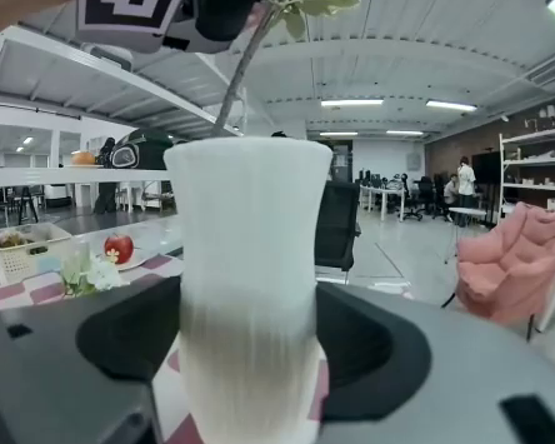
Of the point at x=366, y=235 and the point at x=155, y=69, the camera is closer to the point at x=155, y=69.
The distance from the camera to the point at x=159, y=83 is 1.14 meters.
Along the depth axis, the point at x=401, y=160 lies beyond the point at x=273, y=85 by 1.85 meters.
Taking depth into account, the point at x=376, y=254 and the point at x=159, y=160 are 2.67 meters apart.
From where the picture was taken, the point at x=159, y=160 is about 0.90 meters away.
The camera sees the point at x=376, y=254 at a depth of 2.48 meters.
